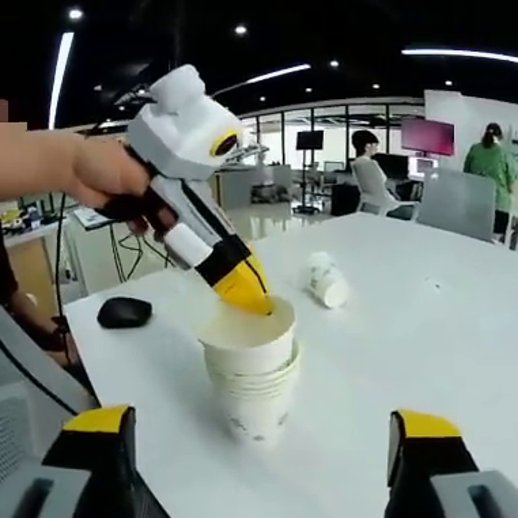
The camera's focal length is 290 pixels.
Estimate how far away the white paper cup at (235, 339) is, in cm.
19.2
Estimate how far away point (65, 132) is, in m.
0.179
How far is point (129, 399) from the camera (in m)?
0.285
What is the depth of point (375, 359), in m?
0.337
